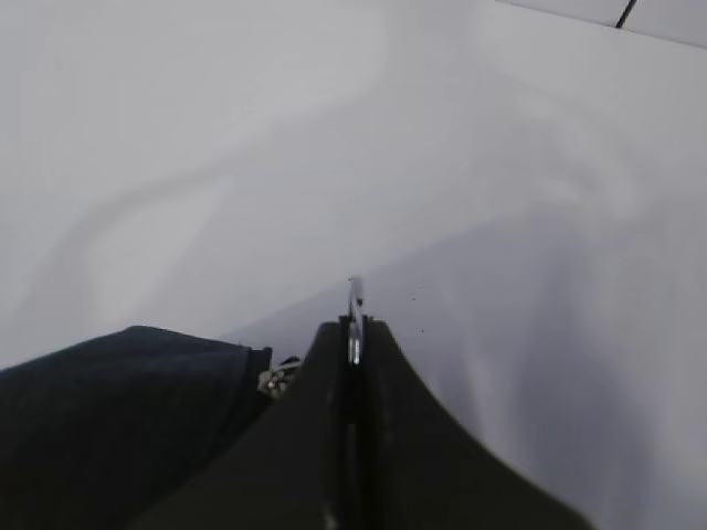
Q1. The point at (252, 324) and the point at (671, 251): distance, in inches? Round it. Return JSON.
A1. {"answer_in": 9}

Q2. Any idea how far the point at (505, 399) is from the point at (90, 327), in inches? Round it. Return JSON.
A2. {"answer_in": 8}

Q3. How far does the camera sit from the point at (593, 129), in inches? Round it. Return JSON.
A3. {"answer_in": 12}

Q4. Along the viewing direction, how far away is the point at (671, 251), in inches? Round it. Return JSON.
A4. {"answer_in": 11}

Q5. farther from camera: the point at (365, 163) or the point at (505, 399)? Return JSON.
A5. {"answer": "point at (365, 163)"}

Q6. At what distance from the camera does the point at (578, 331) appear, in inches? Round it. Return JSON.
A6. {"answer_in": 11}

